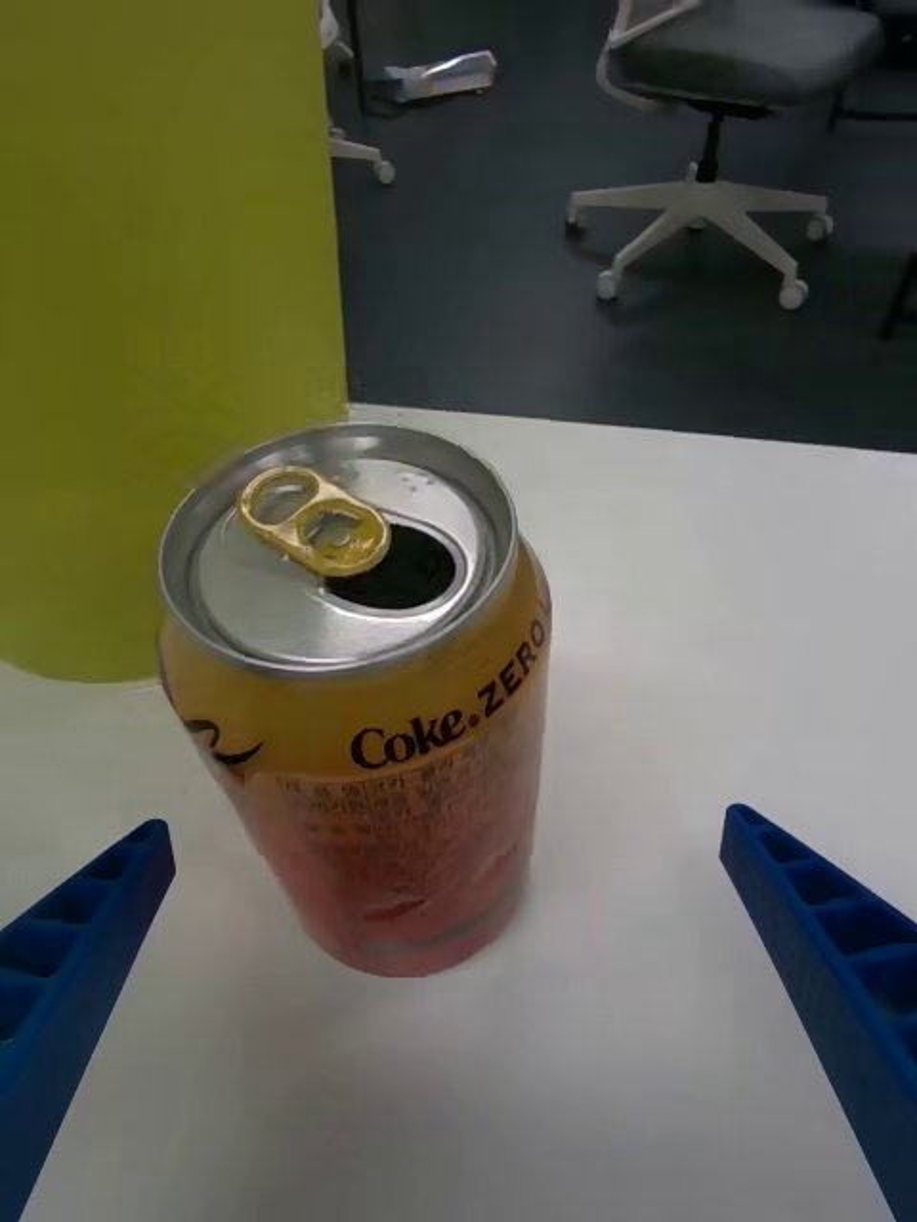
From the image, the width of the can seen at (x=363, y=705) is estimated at 60 mm.
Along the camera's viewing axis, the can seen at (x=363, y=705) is 102 mm out.
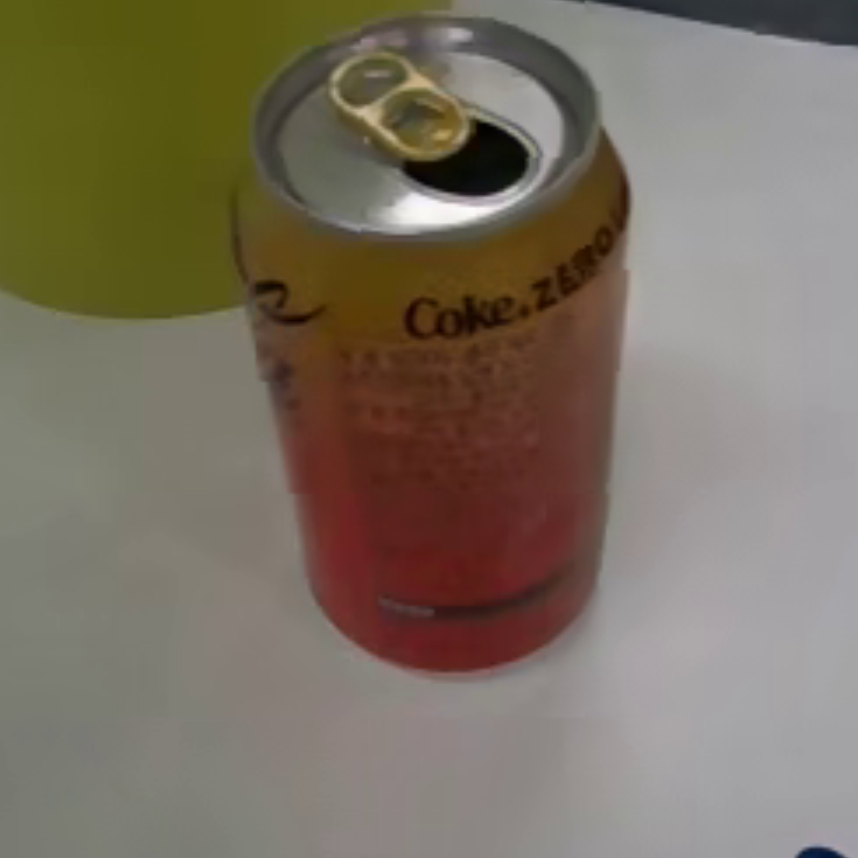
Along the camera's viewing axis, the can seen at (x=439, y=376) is 211 mm out.
